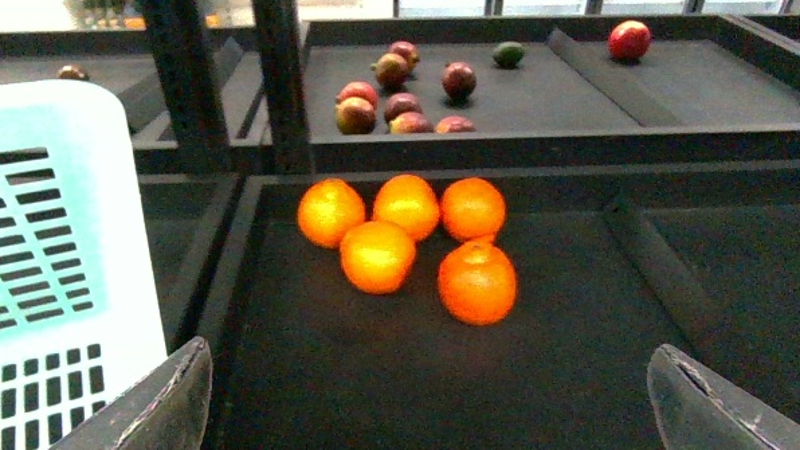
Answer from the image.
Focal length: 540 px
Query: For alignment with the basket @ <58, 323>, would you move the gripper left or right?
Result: Left
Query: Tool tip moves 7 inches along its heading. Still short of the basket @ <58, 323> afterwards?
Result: Yes
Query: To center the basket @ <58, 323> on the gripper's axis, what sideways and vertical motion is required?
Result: Left by 9.6 inches, down by 6.8 inches
